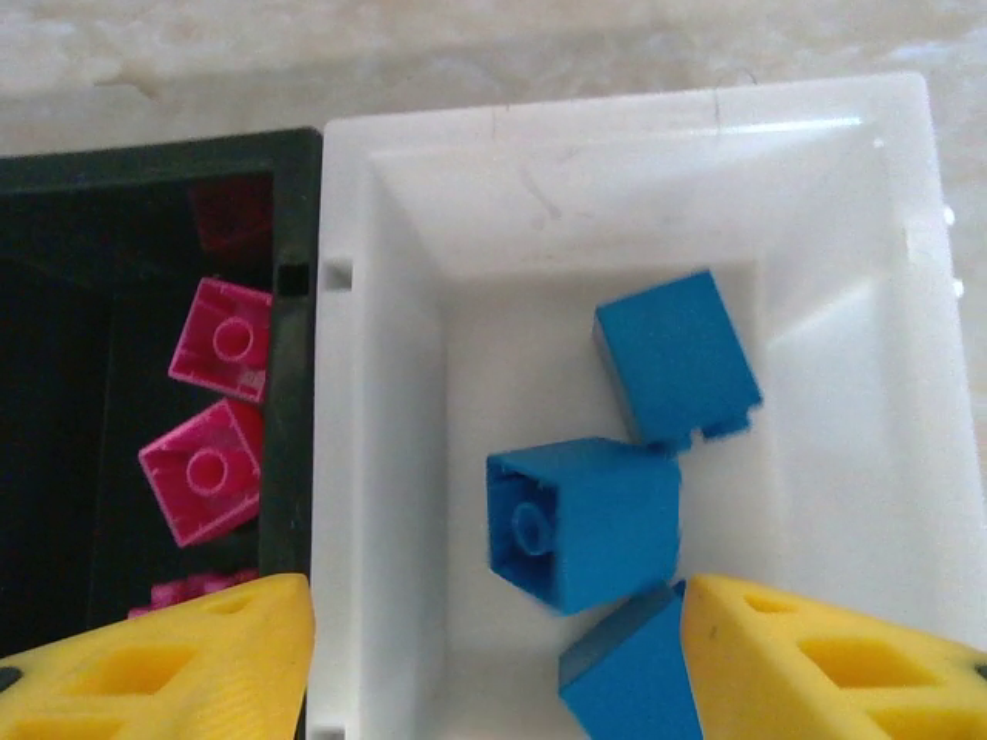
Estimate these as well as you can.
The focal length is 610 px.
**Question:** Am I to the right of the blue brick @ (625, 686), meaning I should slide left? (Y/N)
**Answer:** N

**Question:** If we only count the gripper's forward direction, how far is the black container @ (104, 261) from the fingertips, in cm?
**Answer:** around 10.7cm

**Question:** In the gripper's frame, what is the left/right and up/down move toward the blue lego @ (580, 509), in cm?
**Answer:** 2.1cm right, 2.4cm down

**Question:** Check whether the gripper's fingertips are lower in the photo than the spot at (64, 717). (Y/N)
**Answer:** N

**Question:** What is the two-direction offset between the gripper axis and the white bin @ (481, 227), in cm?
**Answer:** 0.3cm left, 3.8cm up

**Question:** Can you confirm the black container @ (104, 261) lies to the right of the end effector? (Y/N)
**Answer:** N

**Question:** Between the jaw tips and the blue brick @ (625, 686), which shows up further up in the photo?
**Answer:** the jaw tips

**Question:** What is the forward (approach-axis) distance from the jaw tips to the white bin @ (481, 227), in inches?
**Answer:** around 3.6in

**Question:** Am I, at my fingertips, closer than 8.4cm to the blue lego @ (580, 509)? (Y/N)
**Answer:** Y

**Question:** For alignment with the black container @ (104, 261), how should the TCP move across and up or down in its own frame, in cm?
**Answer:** 11.6cm left, 2.6cm up

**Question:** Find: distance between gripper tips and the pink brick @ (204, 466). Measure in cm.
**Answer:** around 12.3cm

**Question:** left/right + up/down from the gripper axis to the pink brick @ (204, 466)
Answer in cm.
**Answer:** 8.6cm left, 3.0cm down

